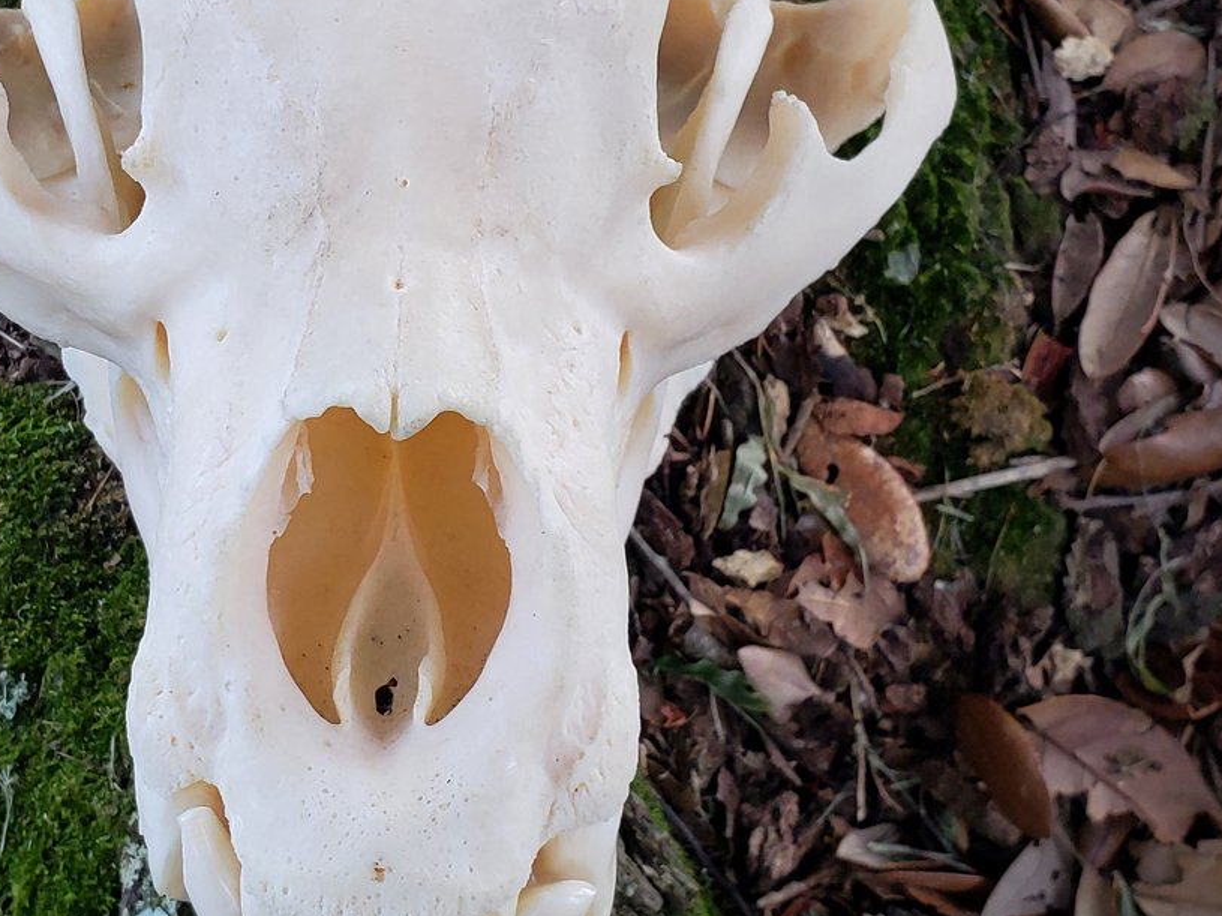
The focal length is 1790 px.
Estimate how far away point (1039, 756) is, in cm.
41.4
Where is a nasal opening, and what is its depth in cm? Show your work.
Position in the image: (386, 568)
Edge pixels: (380, 735), (393, 435)
Apparent size = sqrt((393 - 380)**2 + (735 - 435)**2) = 300 px
Real size ~ 4.8 cm
Distance from the camera = focal length * real size / apparent size = 1790 * 4.8 / 300 = 28.6 cm
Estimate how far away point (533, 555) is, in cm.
25.4
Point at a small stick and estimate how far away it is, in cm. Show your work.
Position in the image: (996, 478)
Edge pixels: (915, 496), (1077, 460)
Apparent size = sqrt((1077 - 915)**2 + (496 - 460)**2) = 166 px
Real size ~ 4.0 cm
Distance from the camera = focal length * real size / apparent size = 1790 * 4.0 / 166 = 43.1 cm
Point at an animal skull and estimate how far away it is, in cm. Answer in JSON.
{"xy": [386, 287], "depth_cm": 25.8}
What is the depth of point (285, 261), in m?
0.267
